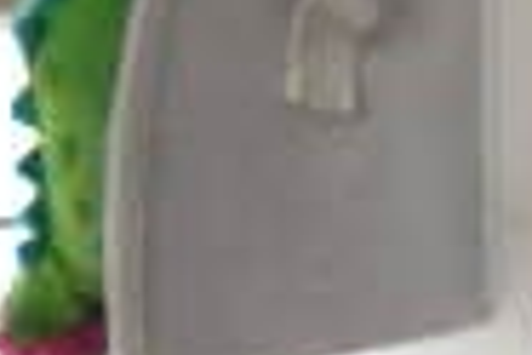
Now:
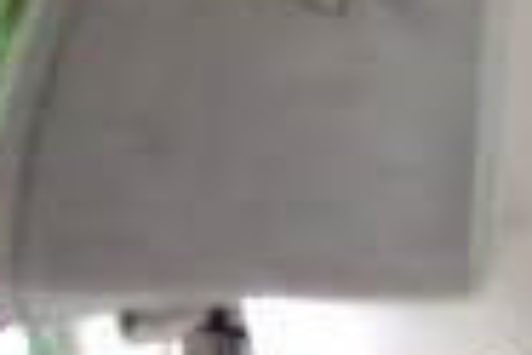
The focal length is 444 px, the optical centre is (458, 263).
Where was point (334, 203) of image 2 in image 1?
[372, 279]
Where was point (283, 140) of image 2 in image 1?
[329, 241]
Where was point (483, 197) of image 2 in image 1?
[488, 243]
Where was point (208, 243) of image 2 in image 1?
[286, 332]
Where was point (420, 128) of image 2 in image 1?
[433, 199]
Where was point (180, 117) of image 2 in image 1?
[250, 244]
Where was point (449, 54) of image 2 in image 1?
[451, 125]
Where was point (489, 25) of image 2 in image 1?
[483, 86]
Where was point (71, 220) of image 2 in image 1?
[186, 341]
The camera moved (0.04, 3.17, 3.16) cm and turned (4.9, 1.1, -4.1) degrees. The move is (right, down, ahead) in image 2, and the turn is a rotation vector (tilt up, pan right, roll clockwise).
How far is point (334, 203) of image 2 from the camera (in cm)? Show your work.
Match in image 1: (372, 279)
Lens distortion: small
Without the rotation = (372, 279) rotated by (-4.9, -1.1, 4.1) degrees = (360, 311)
Disparity in y = 311 - 203 = 108 px
Pixels from centre = 311 - 263 = 48 px
Depth = (focal length · move down - pixels from centre · move ahead) / disparity = (444 · 3.17 - 48 · 3.16) / 108 = (1407.48 - 151.68) / 108 = 1255.8 / 108 = 11.6 cm
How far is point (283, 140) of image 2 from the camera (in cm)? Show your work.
Match in image 1: (329, 241)
Lens distortion: too large to triangulate
Estimated depth ≈ 10.2 cm
